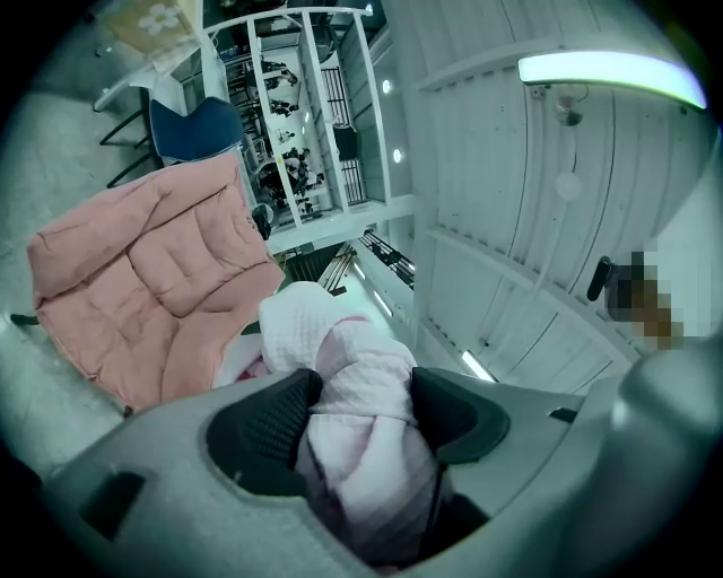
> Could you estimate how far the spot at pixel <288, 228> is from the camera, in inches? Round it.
approx. 59 inches
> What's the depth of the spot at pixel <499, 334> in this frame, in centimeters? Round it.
approx. 175 centimeters
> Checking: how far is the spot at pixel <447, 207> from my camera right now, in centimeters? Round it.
approx. 195 centimeters
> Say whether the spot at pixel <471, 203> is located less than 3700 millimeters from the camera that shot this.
yes
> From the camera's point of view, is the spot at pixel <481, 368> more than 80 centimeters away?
yes
